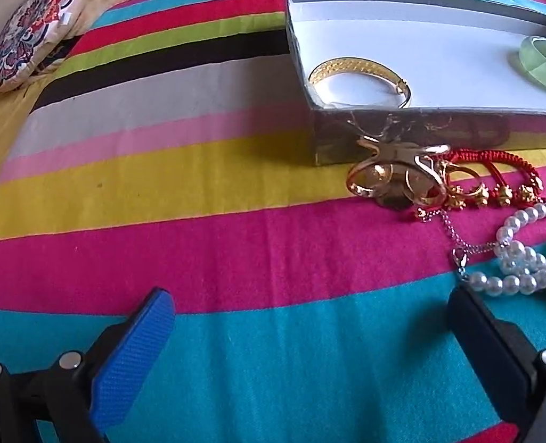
Operator: what is distance of the shallow white-lined box at <419, 20> to the camera
Give it in millimeters. Just the number.
Robot: 228
Operator: Does point <528, 102> or the clip at <398, 180> sit farther from the camera?
Robot: point <528, 102>
Operator: Need to know the nearer one: point <388, 7> or point <122, 280>.
Robot: point <122, 280>
Operator: Depth to point <539, 296>, please. Give it in millimeters. Just the number.
Robot: 102
Operator: Point <199, 398> and point <64, 228>: which one is nearer to the camera?
Robot: point <199, 398>
Operator: Estimate the distance between the camera and point <299, 50>. Give it in millimeters. Just the number.
Robot: 154
